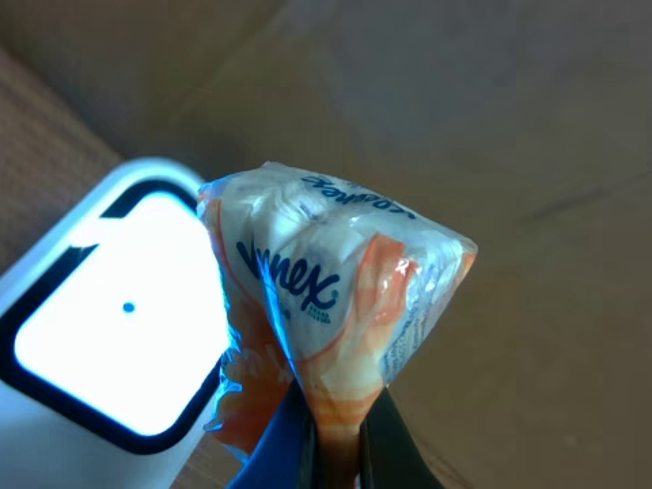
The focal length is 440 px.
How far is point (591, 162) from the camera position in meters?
0.196

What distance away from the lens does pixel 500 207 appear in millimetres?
225

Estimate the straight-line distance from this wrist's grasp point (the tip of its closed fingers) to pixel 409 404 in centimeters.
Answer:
28.1

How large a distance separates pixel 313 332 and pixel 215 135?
0.662ft

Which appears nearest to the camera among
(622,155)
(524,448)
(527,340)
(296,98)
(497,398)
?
(622,155)

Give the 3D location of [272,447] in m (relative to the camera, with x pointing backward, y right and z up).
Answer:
(-0.064, -0.008, -0.030)

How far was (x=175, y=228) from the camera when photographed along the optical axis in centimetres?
16.8

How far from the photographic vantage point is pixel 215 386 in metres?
0.170

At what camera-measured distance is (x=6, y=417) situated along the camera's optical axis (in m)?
0.137

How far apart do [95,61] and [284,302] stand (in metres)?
0.232

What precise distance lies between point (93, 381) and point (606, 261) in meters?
0.240

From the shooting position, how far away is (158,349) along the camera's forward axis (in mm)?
160

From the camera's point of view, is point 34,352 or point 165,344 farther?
point 165,344

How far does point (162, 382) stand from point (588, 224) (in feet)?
0.679

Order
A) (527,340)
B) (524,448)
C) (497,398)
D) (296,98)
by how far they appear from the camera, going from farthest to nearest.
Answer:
1. (524,448)
2. (497,398)
3. (527,340)
4. (296,98)

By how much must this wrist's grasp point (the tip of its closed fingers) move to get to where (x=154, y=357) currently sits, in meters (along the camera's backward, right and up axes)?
(-0.064, -0.064, -0.006)

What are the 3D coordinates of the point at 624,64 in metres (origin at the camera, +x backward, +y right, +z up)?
(-0.168, 0.117, 0.071)

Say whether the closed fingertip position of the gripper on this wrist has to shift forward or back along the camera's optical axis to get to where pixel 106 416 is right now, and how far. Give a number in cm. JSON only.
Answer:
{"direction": "forward", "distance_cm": 5.2}

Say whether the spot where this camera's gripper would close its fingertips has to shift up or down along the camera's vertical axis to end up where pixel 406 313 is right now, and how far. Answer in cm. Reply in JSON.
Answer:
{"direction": "up", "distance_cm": 2.3}

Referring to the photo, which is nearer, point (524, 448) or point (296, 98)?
point (296, 98)

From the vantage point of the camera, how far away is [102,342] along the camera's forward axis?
15.0 cm

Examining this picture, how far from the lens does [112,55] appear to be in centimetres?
23.8

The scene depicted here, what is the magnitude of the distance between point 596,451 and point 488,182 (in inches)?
9.71

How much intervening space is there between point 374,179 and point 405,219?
0.513ft

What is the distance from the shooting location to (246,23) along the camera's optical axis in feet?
0.678

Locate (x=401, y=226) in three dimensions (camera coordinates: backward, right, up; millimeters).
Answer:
(-83, 14, 3)

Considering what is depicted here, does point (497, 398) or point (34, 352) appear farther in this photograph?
point (497, 398)
